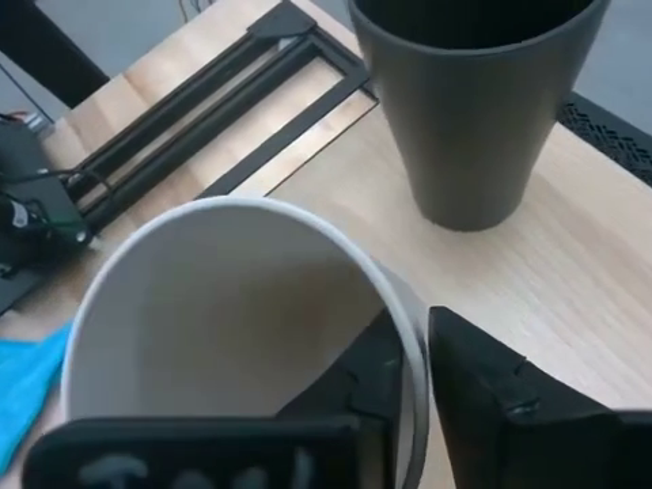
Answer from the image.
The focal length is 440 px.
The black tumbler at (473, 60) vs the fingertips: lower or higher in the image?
The black tumbler at (473, 60) is higher in the image.
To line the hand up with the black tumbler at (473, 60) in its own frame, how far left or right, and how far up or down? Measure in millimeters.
Go 15 millimeters right and 61 millimeters up.
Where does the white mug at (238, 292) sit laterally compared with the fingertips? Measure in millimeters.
Should be 55 millimeters left.
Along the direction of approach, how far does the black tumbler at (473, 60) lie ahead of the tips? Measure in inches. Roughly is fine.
1 inch from the fingertips.
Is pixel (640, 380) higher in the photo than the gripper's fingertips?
No.
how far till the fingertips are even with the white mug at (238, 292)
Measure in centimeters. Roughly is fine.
4 centimeters or so.
